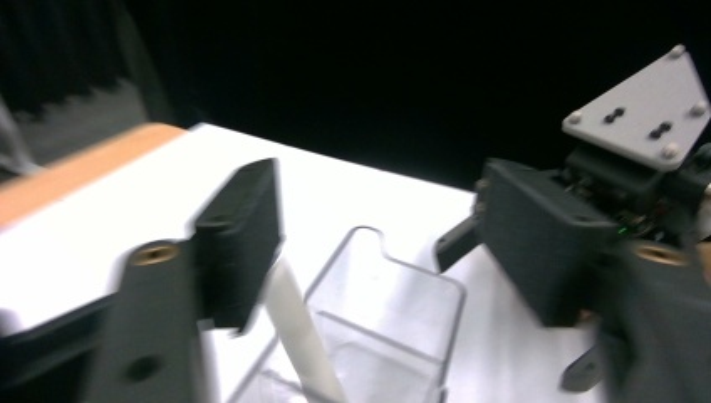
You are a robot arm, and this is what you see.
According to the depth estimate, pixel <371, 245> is 32.6 centimetres from the camera.
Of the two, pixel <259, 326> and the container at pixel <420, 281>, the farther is the container at pixel <420, 281>.
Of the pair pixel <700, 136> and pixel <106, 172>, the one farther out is pixel <106, 172>.
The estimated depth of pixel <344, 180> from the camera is 40.9 centimetres.
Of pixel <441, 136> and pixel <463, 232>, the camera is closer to pixel <463, 232>.
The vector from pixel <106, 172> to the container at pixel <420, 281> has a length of 36.7 centimetres.
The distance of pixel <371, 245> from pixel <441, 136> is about 40.5 centimetres.
